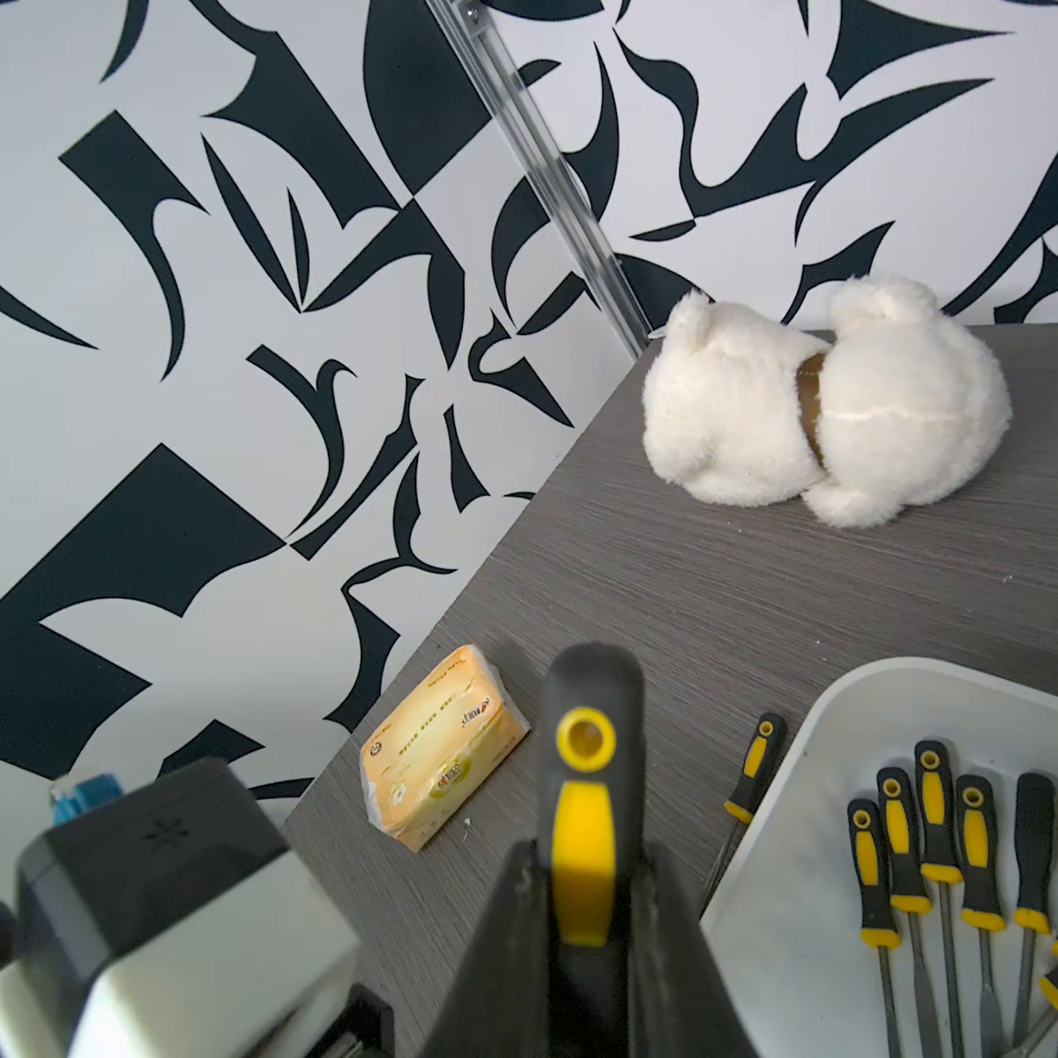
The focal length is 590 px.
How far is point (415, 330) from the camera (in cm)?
63.6
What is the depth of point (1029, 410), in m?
0.411
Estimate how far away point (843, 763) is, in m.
0.312
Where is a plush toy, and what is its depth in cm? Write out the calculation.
Location: (862, 424)
Endpoints: (645, 420), (1006, 390)
Apparent size = √((1006 − 645)² + (420 − 390)²) = 362 px
Actual size ≈ 22.4 cm
Depth = focal length × actual size ÷ apparent size = 590 × 22.4 ÷ 362 = 36.5 cm
